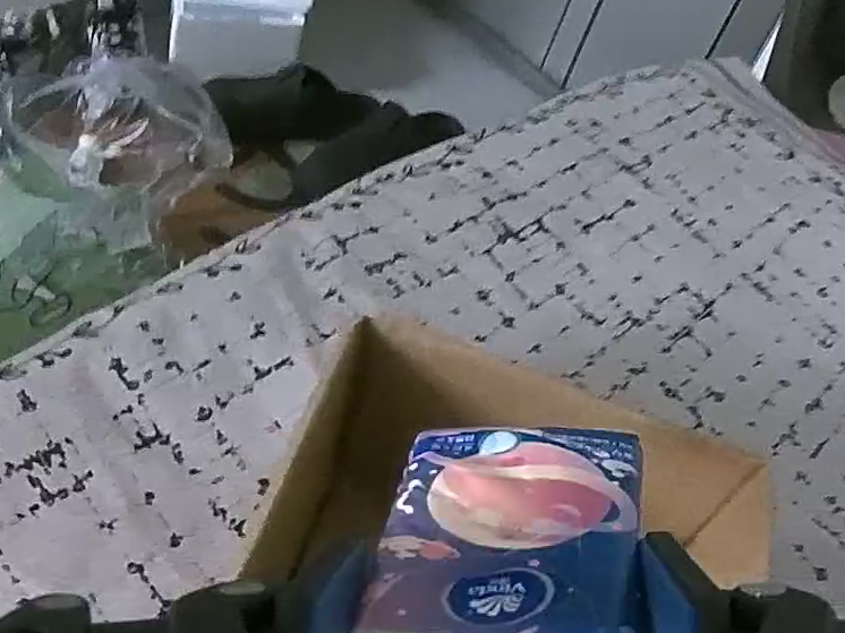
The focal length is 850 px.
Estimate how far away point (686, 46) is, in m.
1.215
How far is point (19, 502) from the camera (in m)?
0.281
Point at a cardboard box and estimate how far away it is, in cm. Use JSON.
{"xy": [402, 378], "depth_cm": 29.2}
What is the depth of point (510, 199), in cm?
46.3
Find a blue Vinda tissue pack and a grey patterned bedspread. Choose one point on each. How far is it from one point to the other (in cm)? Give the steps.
Blue Vinda tissue pack: pixel (503, 588), depth ≈ 12.6 cm
Grey patterned bedspread: pixel (655, 241), depth ≈ 48.3 cm
Offset in the image plane ≈ 13.4 cm
Depth offset = 48.3 − 12.6 = 35.7 cm
Straight-line distance = √(offset in the image plane² + depth offset²) = √(13.4² + 35.7²) = 38.1 cm
